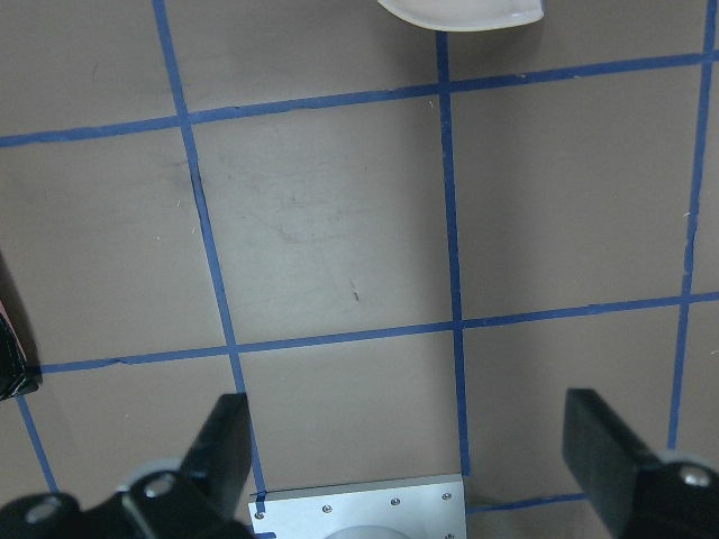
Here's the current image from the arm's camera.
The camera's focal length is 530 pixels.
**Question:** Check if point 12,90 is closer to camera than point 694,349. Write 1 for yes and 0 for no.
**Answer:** 1

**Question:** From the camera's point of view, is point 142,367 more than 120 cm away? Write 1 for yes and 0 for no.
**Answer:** 0

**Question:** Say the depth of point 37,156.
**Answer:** 48.5 cm.

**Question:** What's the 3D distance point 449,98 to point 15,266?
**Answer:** 45.3 cm.

